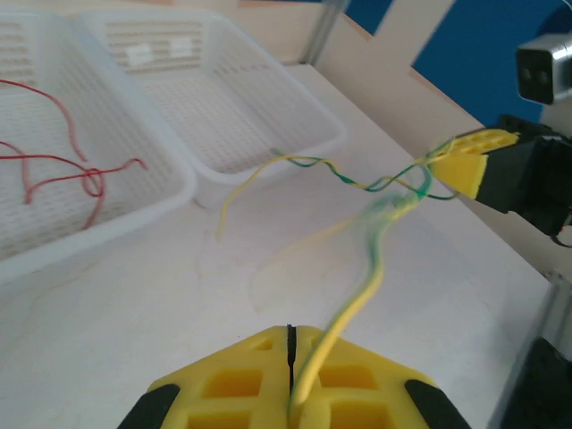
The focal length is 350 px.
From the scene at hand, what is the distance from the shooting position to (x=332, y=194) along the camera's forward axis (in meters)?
0.586

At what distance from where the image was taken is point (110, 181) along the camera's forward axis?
0.434m

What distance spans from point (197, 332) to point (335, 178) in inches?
14.14

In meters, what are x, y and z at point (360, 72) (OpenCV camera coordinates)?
(0.175, -0.334, 0.828)

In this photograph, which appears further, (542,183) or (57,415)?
(57,415)

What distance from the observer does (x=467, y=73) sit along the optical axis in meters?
0.676

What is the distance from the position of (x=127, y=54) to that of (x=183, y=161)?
29.1 cm

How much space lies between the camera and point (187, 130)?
0.547 metres

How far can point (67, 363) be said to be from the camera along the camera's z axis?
1.022ft

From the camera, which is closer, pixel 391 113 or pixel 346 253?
pixel 346 253

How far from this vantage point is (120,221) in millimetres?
299

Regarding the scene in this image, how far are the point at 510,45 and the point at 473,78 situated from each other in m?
0.077

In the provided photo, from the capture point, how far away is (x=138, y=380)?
323 millimetres

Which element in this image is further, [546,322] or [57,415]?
[546,322]

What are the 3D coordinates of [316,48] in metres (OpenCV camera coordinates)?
(0.075, -0.410, 0.868)

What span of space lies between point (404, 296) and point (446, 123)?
16.65 inches

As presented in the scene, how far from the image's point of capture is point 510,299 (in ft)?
1.920

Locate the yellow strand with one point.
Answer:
(357, 296)
